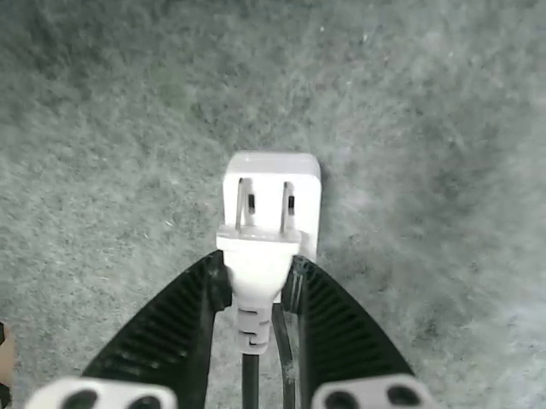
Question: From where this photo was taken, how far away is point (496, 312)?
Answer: about 166 mm

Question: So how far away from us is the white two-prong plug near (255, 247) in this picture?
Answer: about 118 mm

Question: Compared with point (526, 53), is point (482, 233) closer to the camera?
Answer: no

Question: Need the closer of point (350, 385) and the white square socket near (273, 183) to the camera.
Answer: point (350, 385)

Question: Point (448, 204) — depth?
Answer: about 143 mm

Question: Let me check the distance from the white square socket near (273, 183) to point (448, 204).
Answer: about 67 mm

